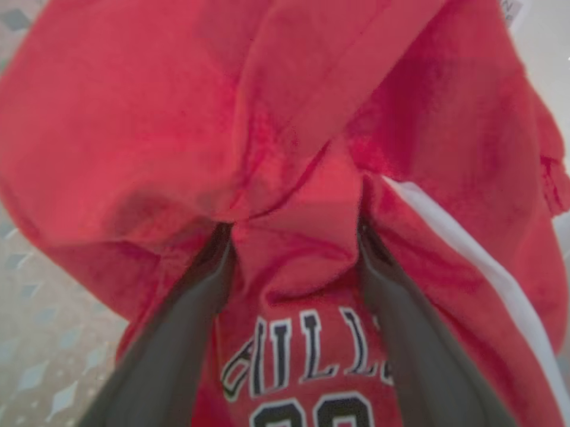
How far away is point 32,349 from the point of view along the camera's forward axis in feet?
0.633

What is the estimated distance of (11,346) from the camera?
7.63 inches

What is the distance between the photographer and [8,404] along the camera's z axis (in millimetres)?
217

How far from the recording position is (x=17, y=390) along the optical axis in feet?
0.691

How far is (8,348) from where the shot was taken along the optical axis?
19.5cm
